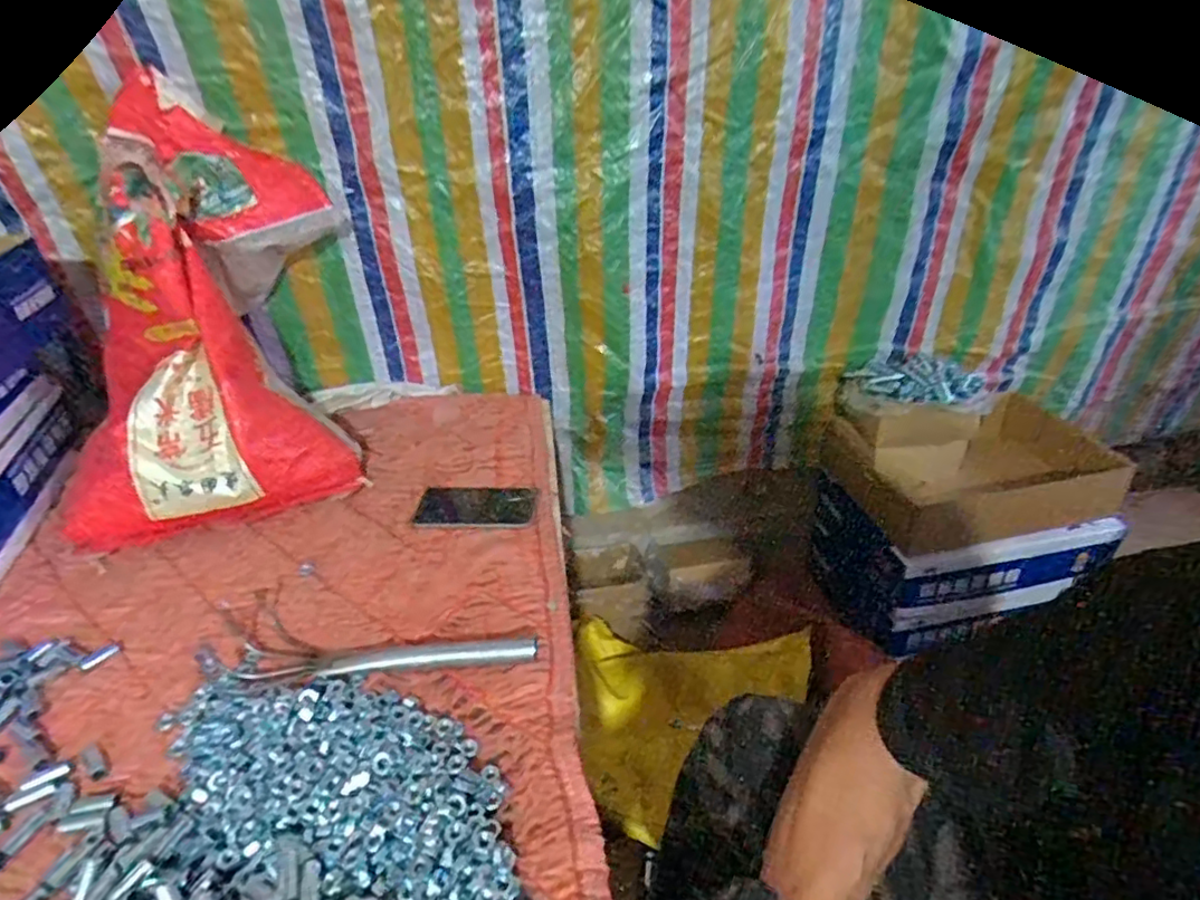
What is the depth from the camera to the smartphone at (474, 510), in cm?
84.6
